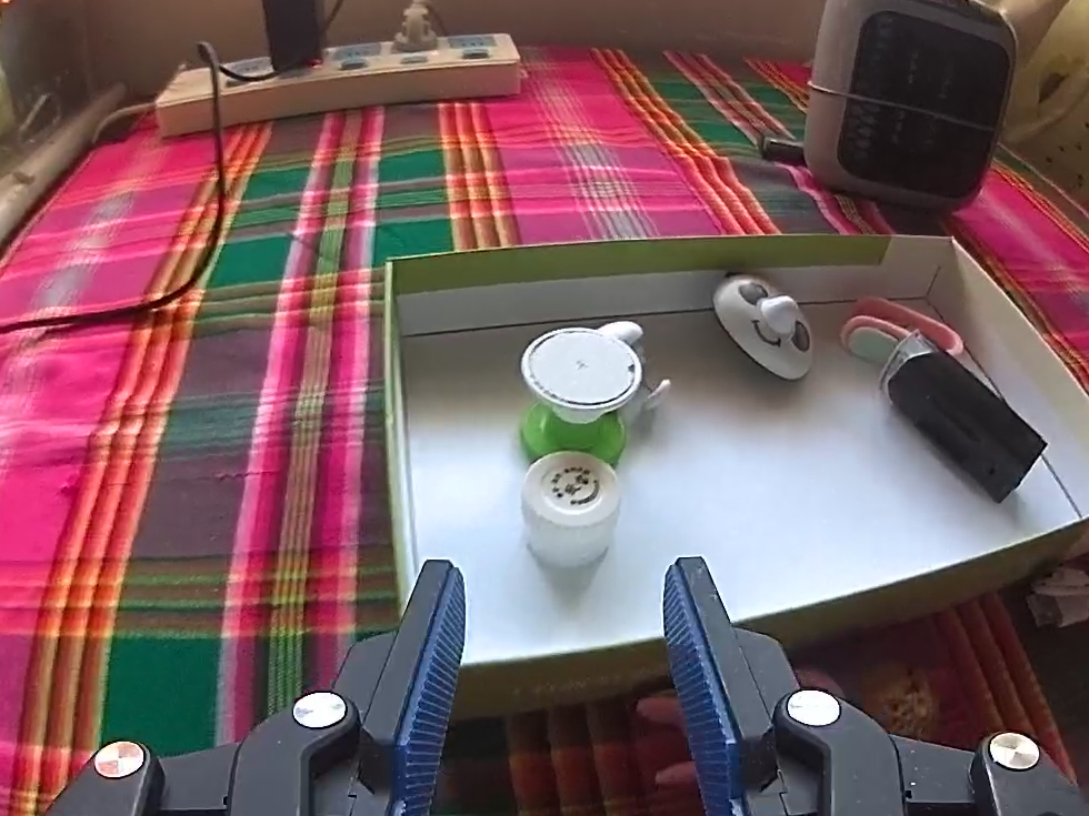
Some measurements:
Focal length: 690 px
[request] After spinning the image a half circle, would the white tray @ (785, 527) lie left or right of centre?
[reply] left
[request] To slide the white tray @ (785, 527) toward the centre of the photo, which side of it should you push on, right or left?
[reply] right
